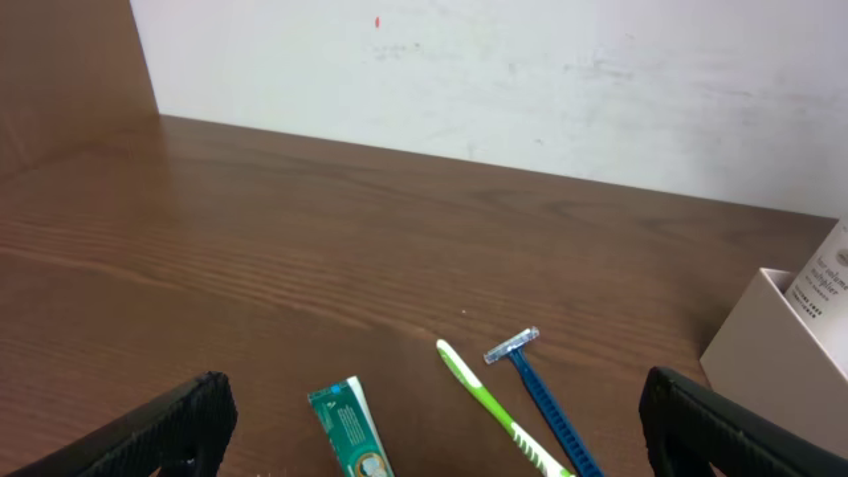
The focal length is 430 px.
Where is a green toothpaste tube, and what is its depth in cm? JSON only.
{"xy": [339, 404], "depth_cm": 26.3}
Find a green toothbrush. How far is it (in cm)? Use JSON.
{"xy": [537, 455], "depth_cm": 24.6}
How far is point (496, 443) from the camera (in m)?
0.261
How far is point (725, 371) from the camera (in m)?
0.297
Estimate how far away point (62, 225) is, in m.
0.410
